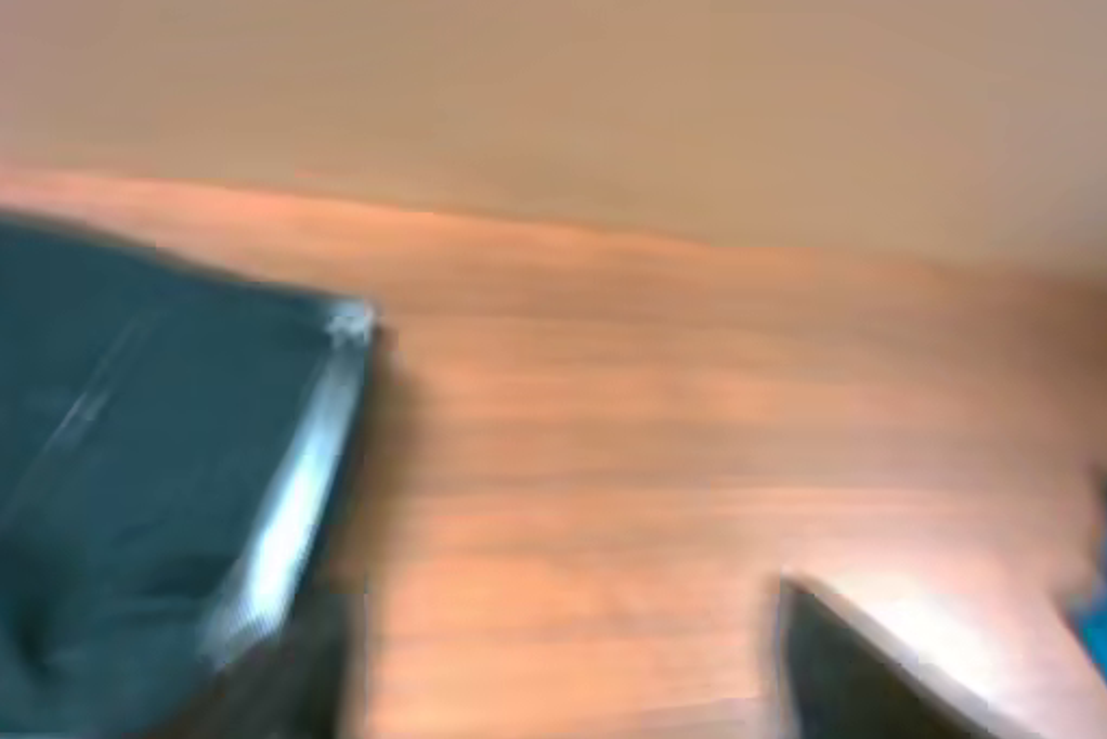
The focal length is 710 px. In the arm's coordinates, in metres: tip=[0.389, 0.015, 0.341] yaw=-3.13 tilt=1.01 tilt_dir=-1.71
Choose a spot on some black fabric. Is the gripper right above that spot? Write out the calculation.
Black fabric: at (98, 373)
Where the gripper would land: (416, 734)
Offset right in the picture ≈ -0.175 m
Offset up in the picture ≈ 0.144 m
Picture right, in the arm's axes = (cos(yaw), sin(yaw)) = (cos(-3.13), sin(-3.13)) = (-1.000, -0.012)
Picture up, in the arm's axes = (-sin(yaw), cos(yaw)) = (0.012, -1.000)
Move = offset right · picture right + offset up · picture up = -0.175 · (-1.000, -0.012) + 0.144 · (0.012, -1.000) = (0.177, -0.142) m
New position = tip + move = (0.389, 0.015) + (0.177, -0.142) = (0.566, -0.127) m
Distance to move = √(0.177² + (-0.142)²) = 0.227 m
Lined up (within 0.02 m)? 0.227 ≥ 0.02, so no
